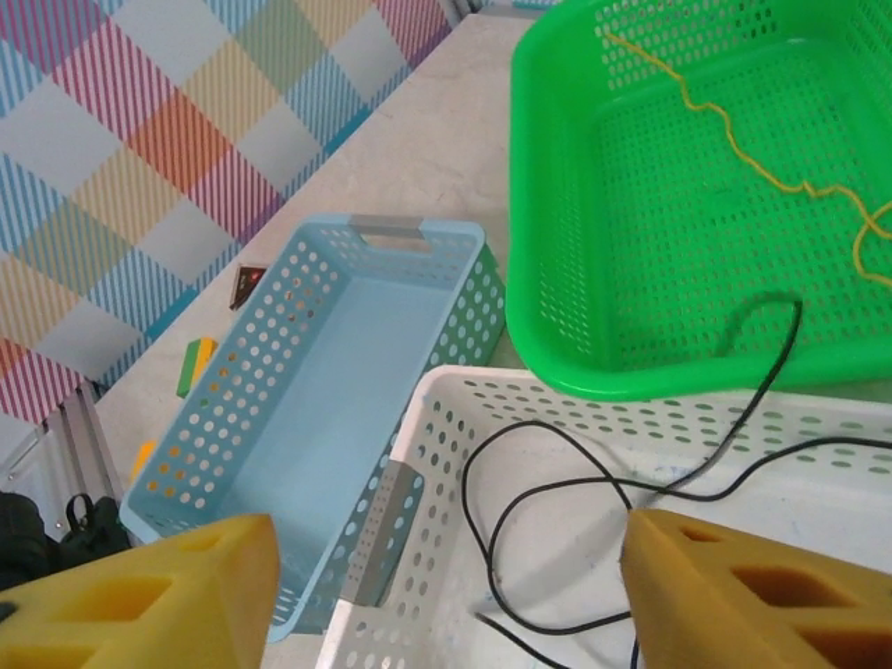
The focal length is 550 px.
The off-center distance of the green basket at (558,209) from the gripper centerline is 8.3 cm right.
Measured along the approach axis, the fingertips are short of the green basket at (558,209) by 33.1 cm.
